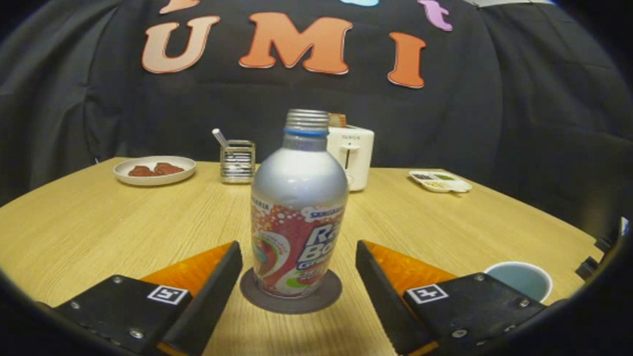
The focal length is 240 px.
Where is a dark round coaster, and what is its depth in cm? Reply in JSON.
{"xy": [290, 302], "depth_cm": 16.7}
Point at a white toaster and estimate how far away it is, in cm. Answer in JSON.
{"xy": [355, 154], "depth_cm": 46.8}
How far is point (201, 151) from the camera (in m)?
0.825
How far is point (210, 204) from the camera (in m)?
0.380
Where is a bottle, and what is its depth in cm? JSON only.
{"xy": [299, 215], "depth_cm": 13.7}
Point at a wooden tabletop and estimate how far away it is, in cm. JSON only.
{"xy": [112, 222], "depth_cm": 26.1}
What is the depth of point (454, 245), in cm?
26.3
